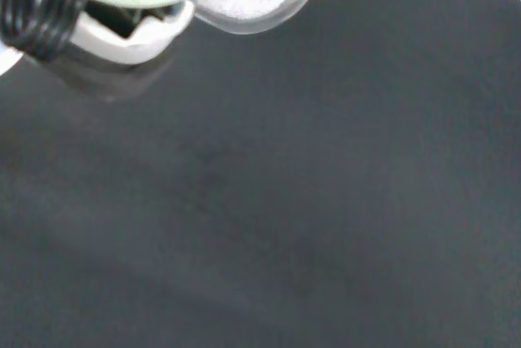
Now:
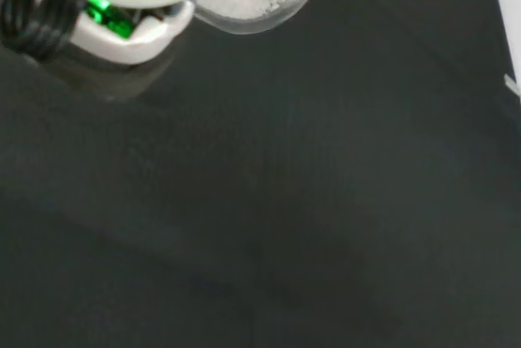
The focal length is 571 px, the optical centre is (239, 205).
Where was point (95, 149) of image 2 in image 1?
[154, 208]
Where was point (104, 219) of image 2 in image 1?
[165, 272]
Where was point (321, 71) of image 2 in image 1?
[360, 118]
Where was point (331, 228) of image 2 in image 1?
[376, 270]
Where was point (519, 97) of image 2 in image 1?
out of view
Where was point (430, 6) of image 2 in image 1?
[464, 45]
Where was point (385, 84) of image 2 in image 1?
[423, 126]
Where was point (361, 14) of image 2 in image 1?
[395, 60]
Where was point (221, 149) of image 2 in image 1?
[268, 200]
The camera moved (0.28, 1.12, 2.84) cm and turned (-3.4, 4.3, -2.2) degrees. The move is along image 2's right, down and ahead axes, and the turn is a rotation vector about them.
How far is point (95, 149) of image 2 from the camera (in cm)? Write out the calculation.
Same point in image 1: (154, 208)
Lens distortion: small
Corrected for the turn = (154, 208) rotated by (3.4, -4.3, 2.2) degrees = (110, 170)
Disparity in y = 170 - 149 = 21 px
Pixels from centre = 170 - 205 = -35 px
Depth = (focal length · move down - pixels from centre · move ahead) / disparity = (571 · 1.12 - (-35) · 2.84) / 21 = (639.52 - (-99.4)) / 21 = 738.92 / 21 = 35.2 cm
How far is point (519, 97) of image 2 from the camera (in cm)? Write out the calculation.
Same point in image 1: out of view, so can't triangulate
Depth by eye ≈ 88.1 cm
